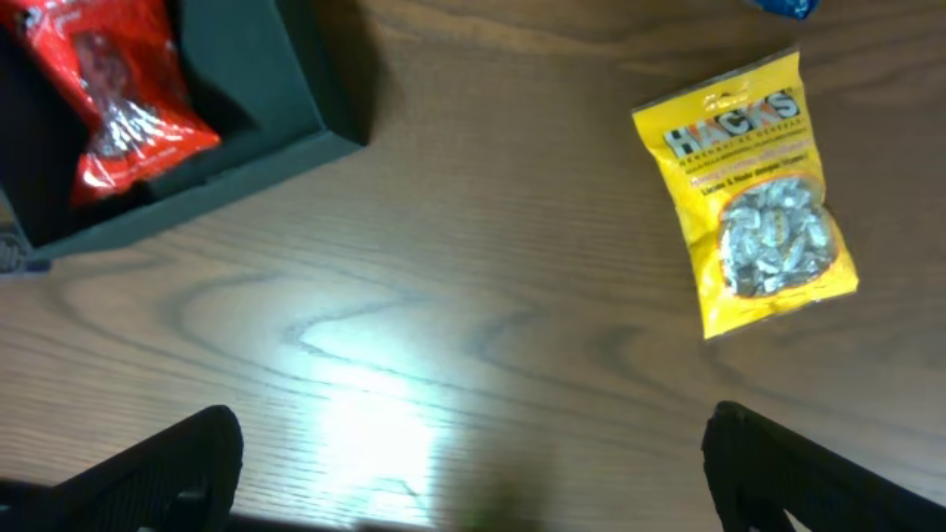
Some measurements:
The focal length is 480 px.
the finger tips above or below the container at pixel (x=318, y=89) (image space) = below
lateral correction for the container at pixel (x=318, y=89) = left
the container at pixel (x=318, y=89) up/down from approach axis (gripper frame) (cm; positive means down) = -5
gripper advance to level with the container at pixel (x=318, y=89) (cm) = 23
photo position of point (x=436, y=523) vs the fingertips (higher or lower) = lower
